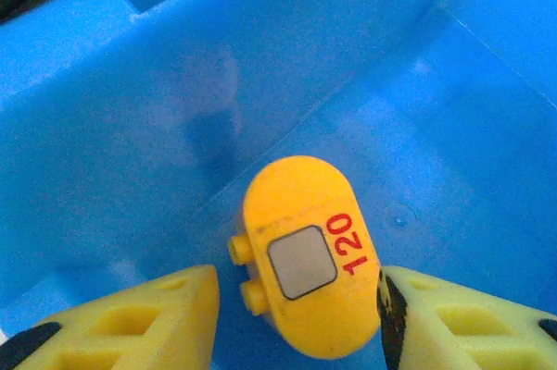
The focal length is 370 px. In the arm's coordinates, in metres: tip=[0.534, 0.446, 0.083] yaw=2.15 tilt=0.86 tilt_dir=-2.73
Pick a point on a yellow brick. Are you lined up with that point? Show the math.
Yellow brick: at (310, 259)
Spot straight below the gripper: (287, 287)
Gap right in the picture ≈ 0.007 m
Gap up in the picture ≈ 0.009 m
Picture right, in the arm's axes = (cos(yaw), sin(yaw)) = (cos(2.15), sin(2.15)) = (-0.547, 0.837)
Picture up, in the arm's axes = (-sin(yaw), cos(yaw)) = (-0.837, -0.547)
Move = gap right * picture right + gap up * picture up = 0.007 * (-0.547, 0.837) + 0.009 * (-0.837, -0.547) = (-0.011, 0.001) m
Target = tip + move = (0.534, 0.446) + (-0.011, 0.001) = (0.523, 0.447) m
Length of the move = sqrt((-0.011)^2 + 0.001^2) = 0.011 m
Lined up (within 0.02 m)? 0.011 < 0.02, so yes
